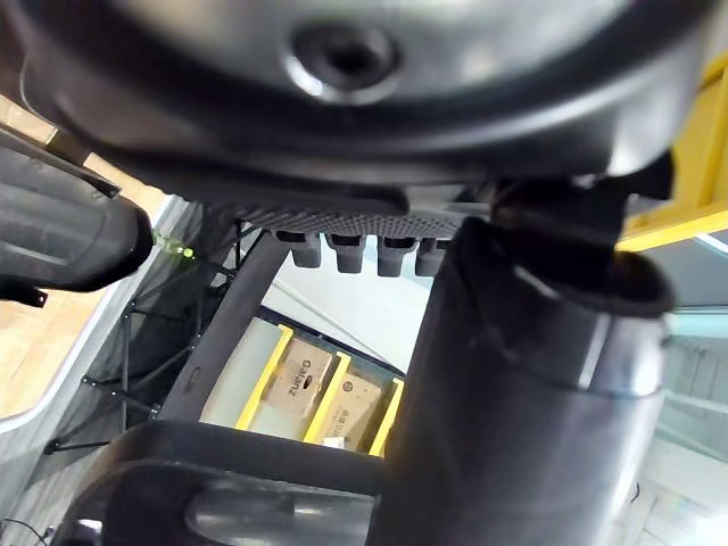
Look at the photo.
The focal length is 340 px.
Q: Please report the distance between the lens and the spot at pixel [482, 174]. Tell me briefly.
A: 51 millimetres, roughly.
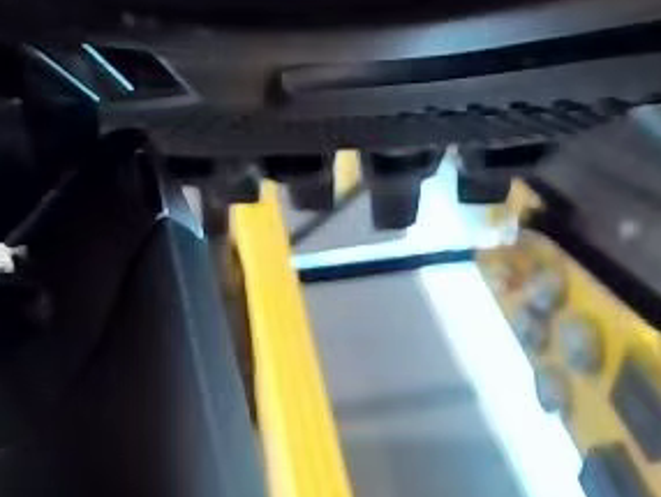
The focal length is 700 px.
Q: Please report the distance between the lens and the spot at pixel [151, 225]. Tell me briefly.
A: 70 millimetres, roughly.
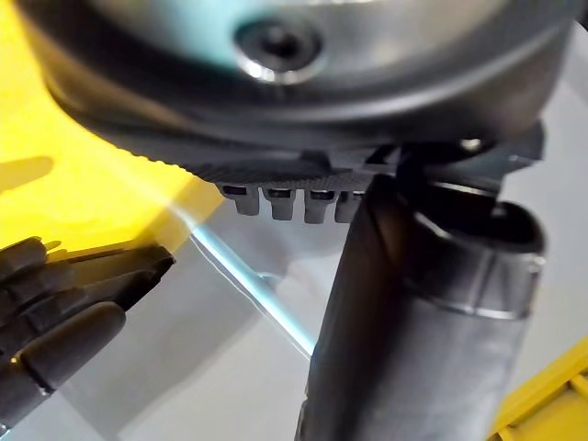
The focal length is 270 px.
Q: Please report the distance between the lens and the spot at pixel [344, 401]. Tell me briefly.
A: 62 millimetres, roughly.
